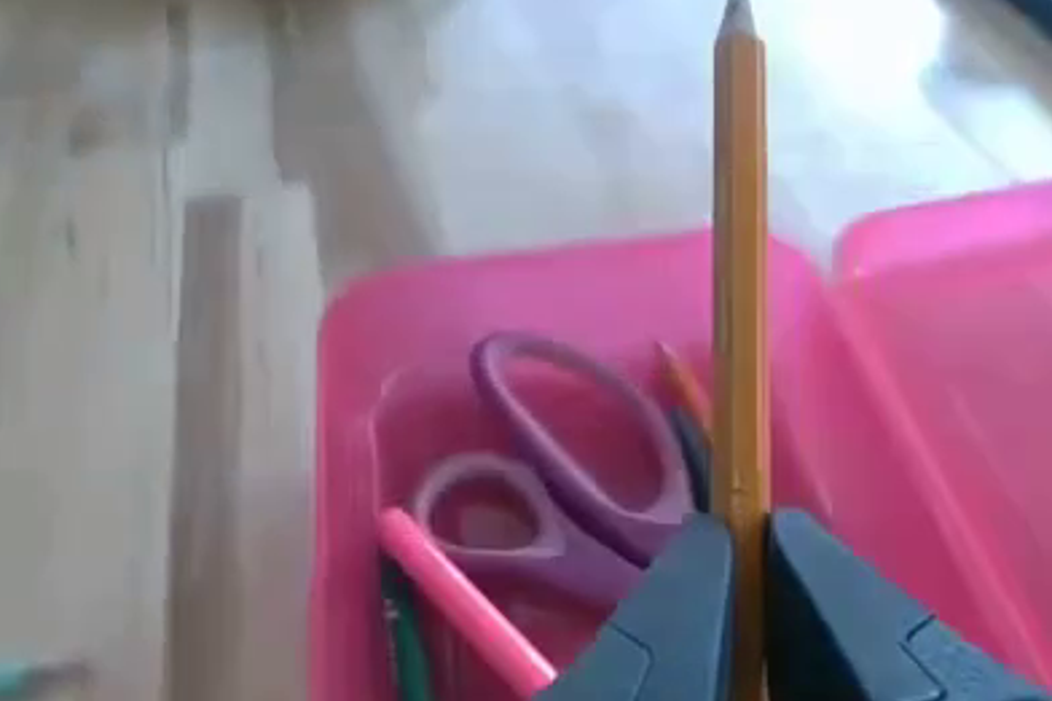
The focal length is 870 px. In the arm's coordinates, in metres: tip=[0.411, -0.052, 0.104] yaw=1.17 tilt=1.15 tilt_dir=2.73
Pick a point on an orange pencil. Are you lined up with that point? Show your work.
Orange pencil: at (739, 261)
Going straight down, the gripper lands at: (737, 546)
Gap right in the image ≈ 0.000 m
Gap up in the image ≈ 0.026 m
Image right, in the arm's axes = (cos(yaw), sin(yaw)) = (cos(1.17), sin(1.17)) = (0.390, 0.921)
Image up, in the arm's axes = (-sin(yaw), cos(yaw)) = (-0.921, 0.390)
Move = gap right × image right + gap up × image up = 0.000 × (0.390, 0.921) + 0.026 × (-0.921, 0.390) = (-0.024, 0.010) m
New position = tip + move = (0.411, -0.052) + (-0.024, 0.010) = (0.387, -0.042) m
Length of the move = √((-0.024)² + 0.010²) = 0.026 m
Lined up (within 0.02 m)? 0.026 ≥ 0.02, so no
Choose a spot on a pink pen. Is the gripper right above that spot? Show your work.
Pink pen: at (462, 594)
Going straight down, the gripper lands at: (737, 546)
Gap right in the image ≈ -0.053 m
Gap up in the image ≈ 0.048 m, after correcting for the viewing angle (in raw pixels, the point is below the landing spot)
Image right, in the arm's axes = (cos(yaw), sin(yaw)) = (cos(1.17), sin(1.17)) = (0.390, 0.921)
Image up, in the arm's axes = (-sin(yaw), cos(yaw)) = (-0.921, 0.390)
Move = gap right × image right + gap up × image up = -0.053 × (0.390, 0.921) + 0.048 × (-0.921, 0.390) = (-0.065, -0.030) m
New position = tip + move = (0.411, -0.052) + (-0.065, -0.030) = (0.346, -0.082) m
Length of the move = √((-0.065)² + (-0.030)²) = 0.072 m
Lined up (within 0.02 m)? 0.072 ≥ 0.02, so no
